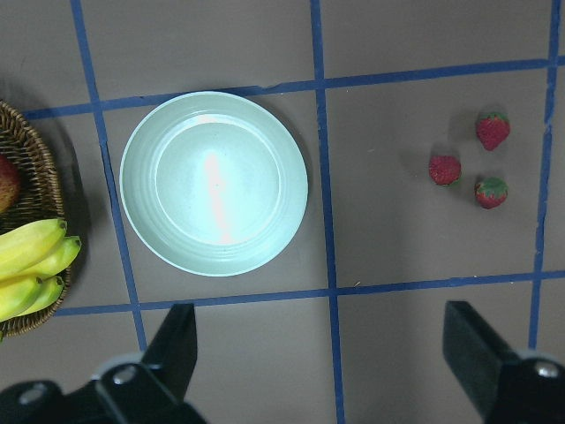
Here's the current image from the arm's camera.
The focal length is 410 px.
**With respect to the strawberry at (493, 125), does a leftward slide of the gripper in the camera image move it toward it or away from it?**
Away from it.

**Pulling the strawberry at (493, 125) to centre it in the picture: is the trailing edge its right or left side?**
Right.

